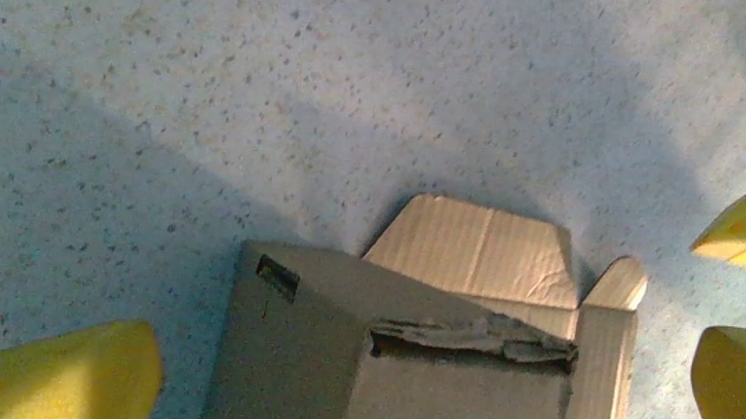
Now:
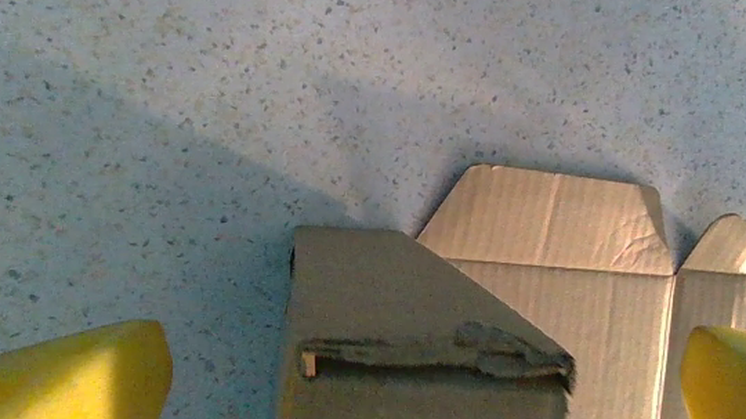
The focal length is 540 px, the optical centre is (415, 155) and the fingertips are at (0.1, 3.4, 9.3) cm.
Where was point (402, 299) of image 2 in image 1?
[425, 295]
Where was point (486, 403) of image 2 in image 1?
[511, 382]
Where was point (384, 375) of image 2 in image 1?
[432, 355]
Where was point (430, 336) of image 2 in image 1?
[470, 323]
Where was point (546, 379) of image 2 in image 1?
[555, 364]
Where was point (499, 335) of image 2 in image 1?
[519, 325]
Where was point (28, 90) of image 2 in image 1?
out of view
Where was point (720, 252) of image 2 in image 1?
[615, 290]
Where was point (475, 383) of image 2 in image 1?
[501, 366]
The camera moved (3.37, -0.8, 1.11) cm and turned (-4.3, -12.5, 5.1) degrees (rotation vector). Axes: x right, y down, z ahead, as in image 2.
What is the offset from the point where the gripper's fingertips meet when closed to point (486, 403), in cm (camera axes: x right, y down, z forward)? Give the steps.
In image 1: (511, 382)
Lens distortion: small
Without the rotation = (511, 382) rotated by (4.3, 12.5, -5.1) degrees = (654, 334)
Parallax in x = 654 - 486 = 168 px
Pixels from centre = 654 - 415 = 239 px
Depth = (focal length × move right - pixels from centre × move ahead) / parallax = (540 × 3.37 - 239 × 1.11) / 168 = (1819.8 - 265.29) / 168 = 1554.51 / 168 = 9.3 cm
Right of the camera = (x - centre x) × depth / focal length = (486 - 415) × 9.3 / 540 = 1.2 cm
Down from the camera = (y - centre y) × depth / focal length = (403 - 155) × 9.3 / 540 = 4.3 cm
From the fingertips = (right, down, depth) - fingertips = (1.2, 4.3, 9.3) - (0.1, 3.4, 9.3) = (1.1, 0.9, 0.0) cm
Between the fingers? yes
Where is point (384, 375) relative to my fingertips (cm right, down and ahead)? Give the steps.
In image 1: (432, 355)
Lens distortion: small
Without the rotation = (432, 355) rotated by (4.3, 12.5, -5.1) degrees = (567, 308)
Parallax in x = 567 - 384 = 183 px
Pixels from centre = 567 - 415 = 152 px
Depth = (focal length × move right - pixels from centre × move ahead) / parallax = (540 × 3.37 - 152 × 1.11) / 183 = (1819.8 - 168.72) / 183 = 1651.08 / 183 = 9.0 cm
Right of the camera = (x - centre x) × depth / focal length = (384 - 415) × 9.0 / 540 = -0.5 cm
Down from the camera = (y - centre y) × depth / focal length = (375 - 155) × 9.0 / 540 = 3.7 cm
From the fingertips = (right, down, depth) - fingertips = (-0.5, 3.7, 9.0) - (0.1, 3.4, 9.3) = (-0.6, 0.3, -0.3) cm
Between the fingers? yes
